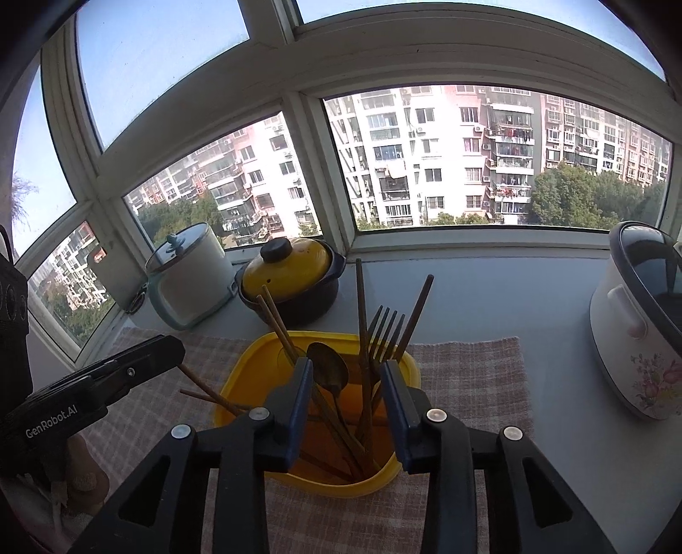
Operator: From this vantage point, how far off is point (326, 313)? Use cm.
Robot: 43.0 cm.
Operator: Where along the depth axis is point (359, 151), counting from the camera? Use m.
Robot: 0.417 m.
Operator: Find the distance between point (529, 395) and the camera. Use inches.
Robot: 9.2 in.
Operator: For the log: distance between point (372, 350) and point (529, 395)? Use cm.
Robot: 21.4 cm.
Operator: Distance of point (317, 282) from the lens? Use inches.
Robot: 14.4 in.
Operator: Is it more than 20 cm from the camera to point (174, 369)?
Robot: Yes.
